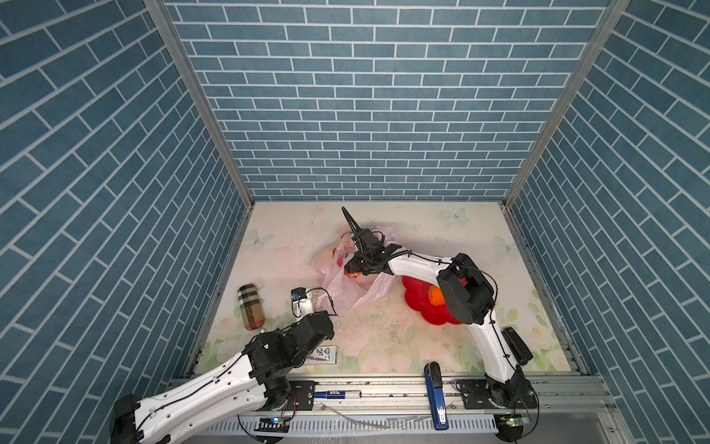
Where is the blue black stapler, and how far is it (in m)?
(433, 367), 0.758 m
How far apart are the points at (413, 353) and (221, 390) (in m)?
0.537
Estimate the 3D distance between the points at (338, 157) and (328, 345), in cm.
69.1
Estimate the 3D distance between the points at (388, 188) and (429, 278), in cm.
66.4
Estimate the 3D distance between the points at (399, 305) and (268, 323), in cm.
43.7
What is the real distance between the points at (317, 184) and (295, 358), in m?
0.786
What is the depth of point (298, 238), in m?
1.113
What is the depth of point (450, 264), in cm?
60.0
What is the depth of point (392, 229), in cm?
92.0
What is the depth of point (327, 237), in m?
1.118
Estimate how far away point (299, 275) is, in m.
1.003
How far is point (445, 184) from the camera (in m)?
1.214
